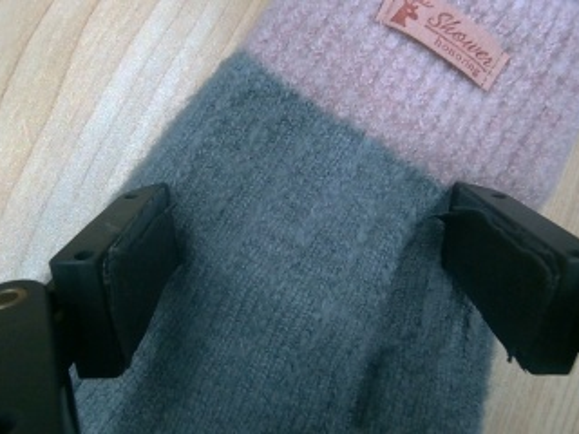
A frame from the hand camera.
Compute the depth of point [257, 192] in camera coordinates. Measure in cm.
Somewhere near 10.2 centimetres.

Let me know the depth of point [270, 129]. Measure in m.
About 0.106 metres from the camera.

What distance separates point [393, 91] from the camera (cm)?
I'd say 11.0 centimetres.

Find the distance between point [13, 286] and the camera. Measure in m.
Estimated at 0.067 metres.

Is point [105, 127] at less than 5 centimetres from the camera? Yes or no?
no

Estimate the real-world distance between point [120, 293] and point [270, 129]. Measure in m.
0.058 metres

